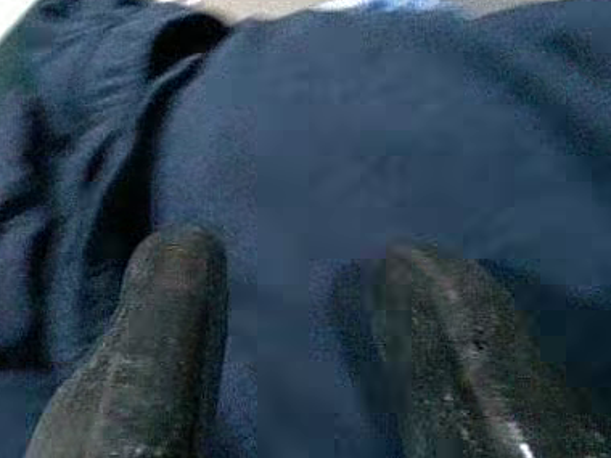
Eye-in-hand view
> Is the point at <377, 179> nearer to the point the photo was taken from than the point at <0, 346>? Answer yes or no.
yes
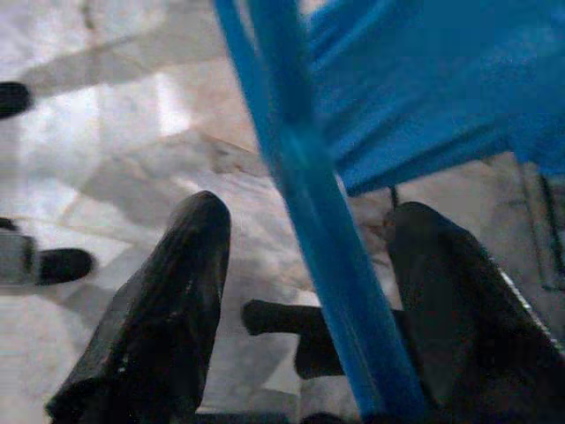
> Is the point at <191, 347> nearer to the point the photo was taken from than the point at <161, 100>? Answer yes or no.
yes
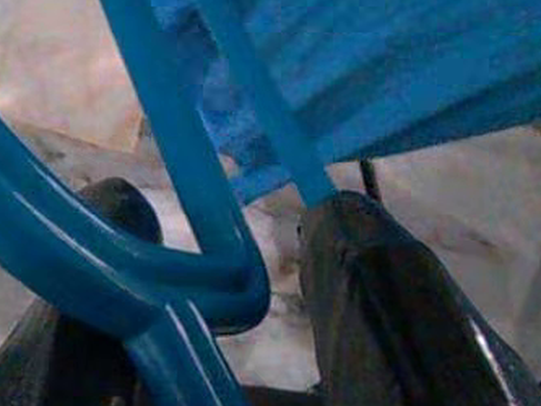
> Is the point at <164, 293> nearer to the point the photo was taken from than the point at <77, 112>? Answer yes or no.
yes
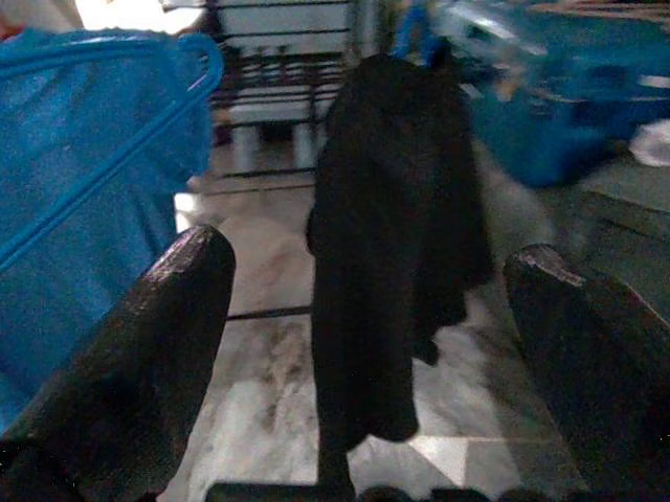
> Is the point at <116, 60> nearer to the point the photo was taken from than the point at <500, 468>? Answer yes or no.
yes
